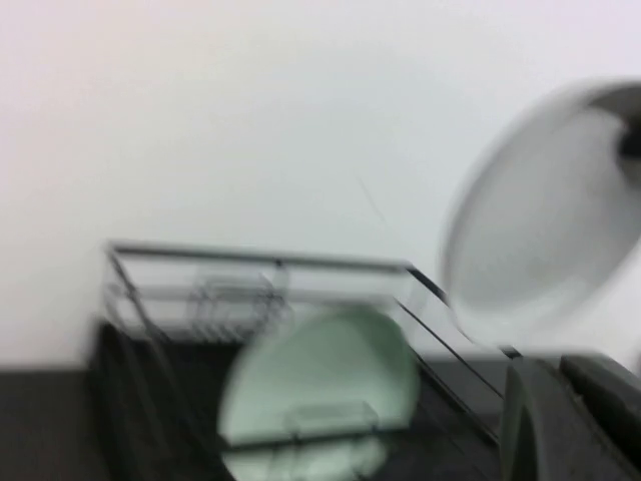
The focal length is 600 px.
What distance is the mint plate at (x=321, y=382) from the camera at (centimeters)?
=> Depth: 50.7 centimeters.
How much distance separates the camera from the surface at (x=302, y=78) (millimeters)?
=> I'd estimate 638 millimeters.
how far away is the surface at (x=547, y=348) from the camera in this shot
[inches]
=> Its depth is about 41.1 inches.
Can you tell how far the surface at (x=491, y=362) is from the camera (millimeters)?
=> It's roughly 954 millimeters from the lens.
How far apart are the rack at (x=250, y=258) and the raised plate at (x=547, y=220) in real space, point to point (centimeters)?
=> About 37.7 centimeters, straight-line.
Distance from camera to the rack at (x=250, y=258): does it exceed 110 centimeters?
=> No
